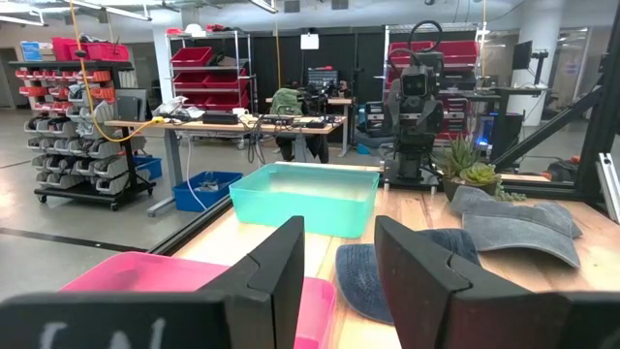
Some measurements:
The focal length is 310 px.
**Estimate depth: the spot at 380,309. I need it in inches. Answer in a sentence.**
The spot at 380,309 appears at a camera distance of 14.0 in.

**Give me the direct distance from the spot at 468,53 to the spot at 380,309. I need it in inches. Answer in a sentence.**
The Euclidean distance from the spot at 468,53 to the spot at 380,309 measures 153.1 in.

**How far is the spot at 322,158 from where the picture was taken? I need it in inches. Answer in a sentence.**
The camera sees the spot at 322,158 at a depth of 132.3 in.

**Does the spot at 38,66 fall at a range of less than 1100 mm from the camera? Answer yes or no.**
no

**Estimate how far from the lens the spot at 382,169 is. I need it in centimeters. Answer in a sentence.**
Seen from the camera, the spot at 382,169 lies at a depth of 83.7 cm.

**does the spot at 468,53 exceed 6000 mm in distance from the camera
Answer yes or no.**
no

